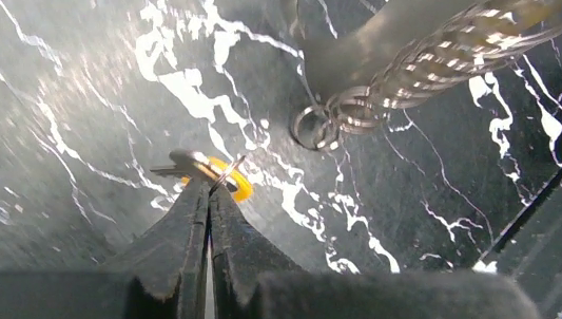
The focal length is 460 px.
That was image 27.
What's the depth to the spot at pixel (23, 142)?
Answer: approximately 18.9 cm
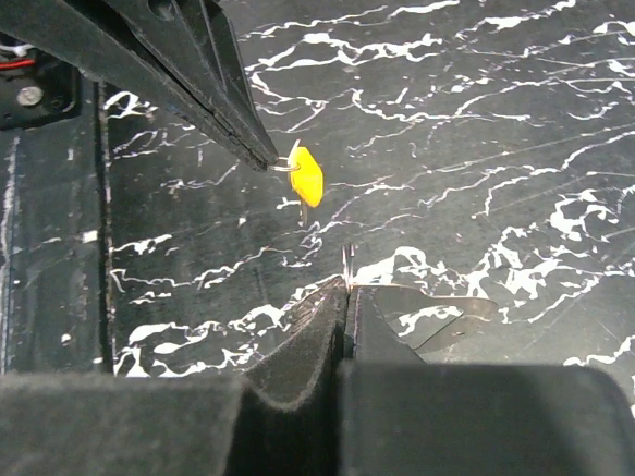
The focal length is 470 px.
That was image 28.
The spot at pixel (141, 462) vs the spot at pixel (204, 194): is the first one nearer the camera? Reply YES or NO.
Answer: YES
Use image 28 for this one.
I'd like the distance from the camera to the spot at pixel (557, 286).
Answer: approximately 29.4 cm
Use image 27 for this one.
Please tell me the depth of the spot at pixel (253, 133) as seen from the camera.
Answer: approximately 23.4 cm
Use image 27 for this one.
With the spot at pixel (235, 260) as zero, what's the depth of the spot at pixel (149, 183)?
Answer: approximately 12.9 cm
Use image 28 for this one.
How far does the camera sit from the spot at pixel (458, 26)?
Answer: approximately 39.3 cm
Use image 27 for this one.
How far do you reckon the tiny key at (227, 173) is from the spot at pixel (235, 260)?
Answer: approximately 14.2 cm
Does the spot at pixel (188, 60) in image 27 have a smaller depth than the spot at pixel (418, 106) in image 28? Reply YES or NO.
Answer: YES
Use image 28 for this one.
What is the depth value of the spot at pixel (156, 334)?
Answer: approximately 32.6 cm
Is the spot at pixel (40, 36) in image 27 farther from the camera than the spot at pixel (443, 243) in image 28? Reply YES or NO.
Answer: NO
